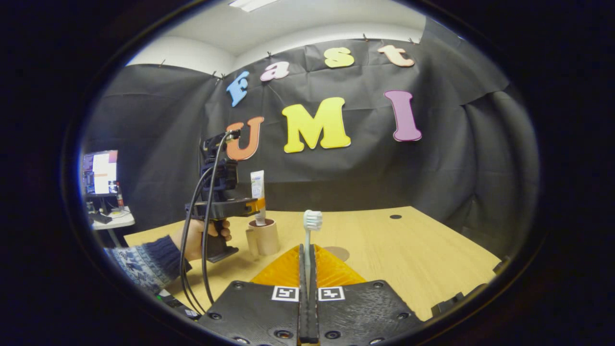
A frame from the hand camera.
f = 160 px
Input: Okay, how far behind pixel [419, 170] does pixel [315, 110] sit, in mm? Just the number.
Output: 153
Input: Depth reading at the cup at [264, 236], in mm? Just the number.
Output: 340
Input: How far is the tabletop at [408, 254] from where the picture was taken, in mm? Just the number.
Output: 279
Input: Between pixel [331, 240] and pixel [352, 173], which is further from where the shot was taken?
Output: pixel [352, 173]
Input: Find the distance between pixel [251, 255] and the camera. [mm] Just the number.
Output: 343
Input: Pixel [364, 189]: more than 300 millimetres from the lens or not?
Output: yes
